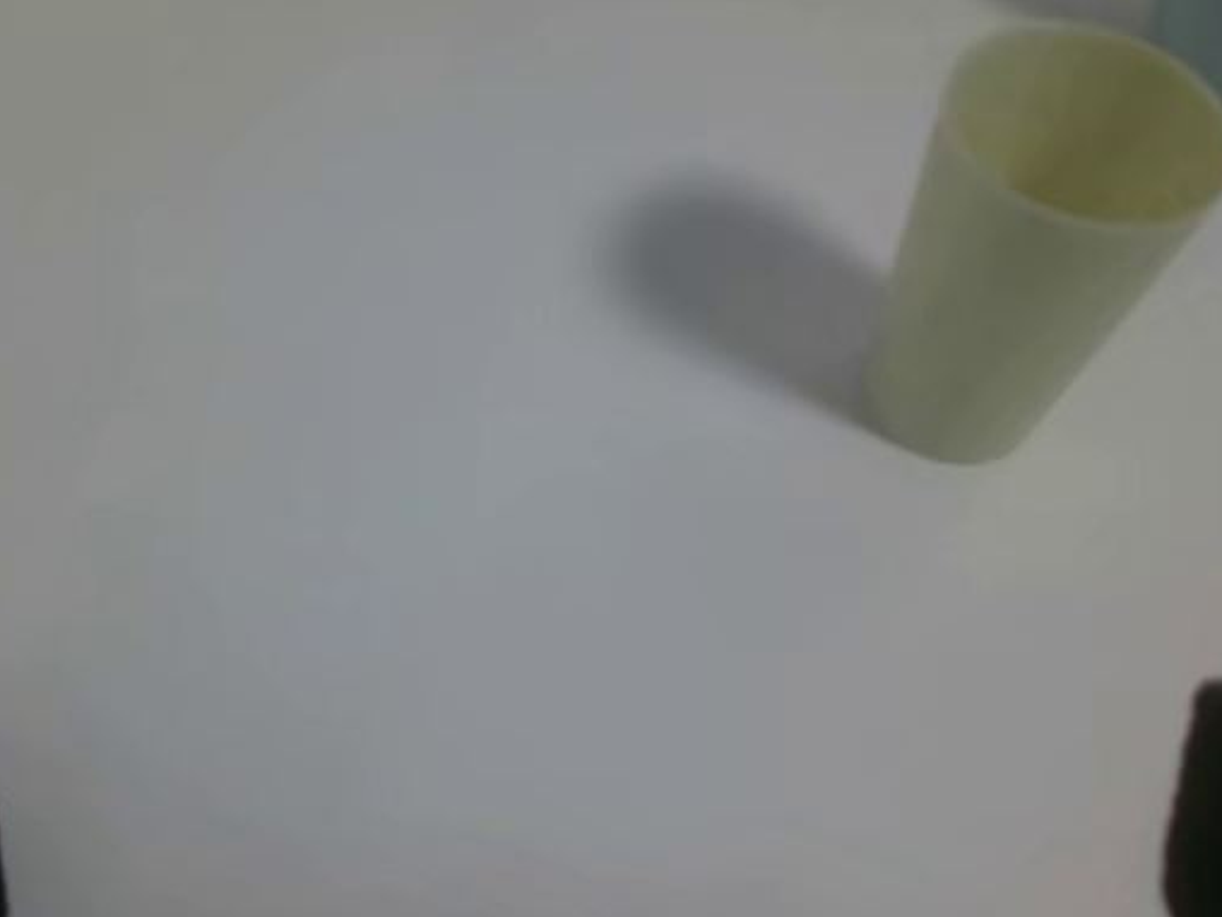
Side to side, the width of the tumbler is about 56 millimetres.
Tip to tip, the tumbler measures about 116 millimetres.
